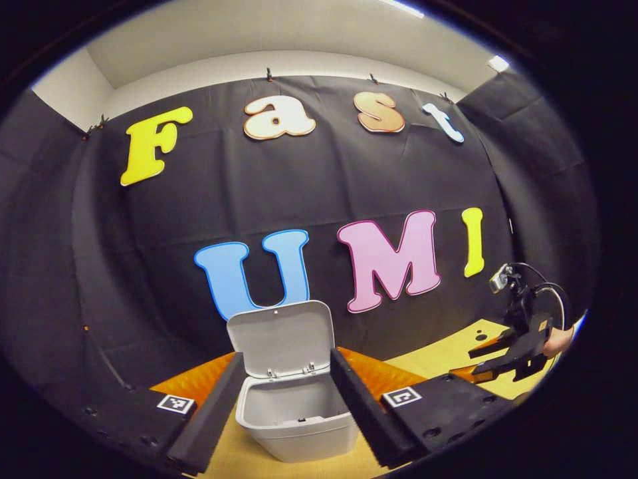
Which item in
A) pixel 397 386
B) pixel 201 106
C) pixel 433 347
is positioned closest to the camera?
pixel 397 386

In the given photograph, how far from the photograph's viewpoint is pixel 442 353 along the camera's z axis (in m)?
0.65

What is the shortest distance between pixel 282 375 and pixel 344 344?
1.050ft

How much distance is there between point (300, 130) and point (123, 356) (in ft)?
3.49

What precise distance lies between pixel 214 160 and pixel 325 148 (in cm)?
34.2

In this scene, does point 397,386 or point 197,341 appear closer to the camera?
point 397,386

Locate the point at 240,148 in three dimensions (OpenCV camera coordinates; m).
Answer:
(-0.223, -0.317, 0.556)

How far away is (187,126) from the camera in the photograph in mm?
514

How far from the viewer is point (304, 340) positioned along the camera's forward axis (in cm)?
37.1

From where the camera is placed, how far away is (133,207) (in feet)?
1.56

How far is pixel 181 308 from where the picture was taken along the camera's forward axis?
0.52m

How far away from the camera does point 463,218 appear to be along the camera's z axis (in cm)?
69.3

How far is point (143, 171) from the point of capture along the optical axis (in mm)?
481

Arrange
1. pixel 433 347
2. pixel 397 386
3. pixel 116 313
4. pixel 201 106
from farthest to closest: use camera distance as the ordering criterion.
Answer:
1. pixel 433 347
2. pixel 201 106
3. pixel 116 313
4. pixel 397 386

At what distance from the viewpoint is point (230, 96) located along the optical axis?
1.786ft

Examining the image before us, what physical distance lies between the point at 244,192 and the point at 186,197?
0.18 metres

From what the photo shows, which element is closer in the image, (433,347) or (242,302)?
(242,302)

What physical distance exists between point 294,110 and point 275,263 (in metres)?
0.57

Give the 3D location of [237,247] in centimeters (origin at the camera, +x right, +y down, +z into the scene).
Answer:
(-22.3, 2.3, 55.2)

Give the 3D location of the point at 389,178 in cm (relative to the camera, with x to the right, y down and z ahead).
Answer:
(23.9, -22.5, 65.2)

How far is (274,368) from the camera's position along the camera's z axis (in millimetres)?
361

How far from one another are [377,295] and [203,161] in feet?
2.35

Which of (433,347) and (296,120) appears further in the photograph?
(433,347)
